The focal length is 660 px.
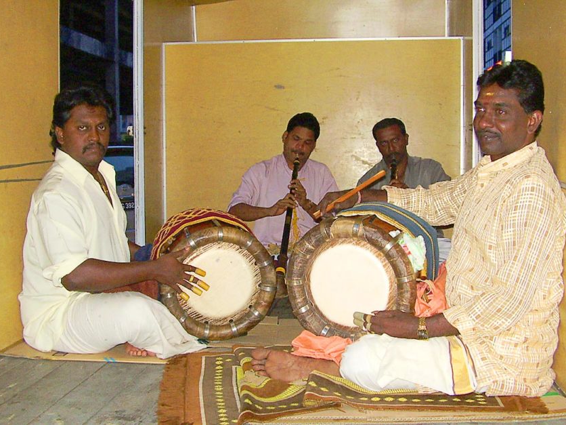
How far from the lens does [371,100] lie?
19.8 feet

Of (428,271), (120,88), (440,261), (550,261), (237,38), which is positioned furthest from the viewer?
(237,38)

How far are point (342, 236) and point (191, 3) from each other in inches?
176

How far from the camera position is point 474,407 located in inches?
101

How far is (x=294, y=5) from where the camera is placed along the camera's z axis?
6.61 meters

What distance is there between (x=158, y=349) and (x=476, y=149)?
3.30 m

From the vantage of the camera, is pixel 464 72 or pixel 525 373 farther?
pixel 464 72

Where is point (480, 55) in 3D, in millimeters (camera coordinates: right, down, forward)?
(1598, -1266, 5284)

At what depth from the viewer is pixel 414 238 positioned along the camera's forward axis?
3039mm

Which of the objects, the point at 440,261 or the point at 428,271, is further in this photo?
the point at 440,261

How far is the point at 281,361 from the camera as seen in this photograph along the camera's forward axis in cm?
294

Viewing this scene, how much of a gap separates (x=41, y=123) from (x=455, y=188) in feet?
7.62

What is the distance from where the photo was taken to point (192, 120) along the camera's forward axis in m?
6.20

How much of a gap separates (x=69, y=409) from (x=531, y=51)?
2.75 metres

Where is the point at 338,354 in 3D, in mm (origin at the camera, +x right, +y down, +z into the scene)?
(251, 646, 2975)

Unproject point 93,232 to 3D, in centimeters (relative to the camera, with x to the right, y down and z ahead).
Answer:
(-96, 10, 333)

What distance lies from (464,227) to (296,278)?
2.73ft

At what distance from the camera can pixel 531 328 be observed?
255 cm

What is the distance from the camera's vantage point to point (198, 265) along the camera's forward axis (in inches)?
131

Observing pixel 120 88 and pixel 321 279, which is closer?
pixel 321 279

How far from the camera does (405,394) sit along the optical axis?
107 inches

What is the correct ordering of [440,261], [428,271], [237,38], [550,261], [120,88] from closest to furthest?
[550,261] → [428,271] → [440,261] → [120,88] → [237,38]

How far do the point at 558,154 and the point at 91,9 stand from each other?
10.7 feet
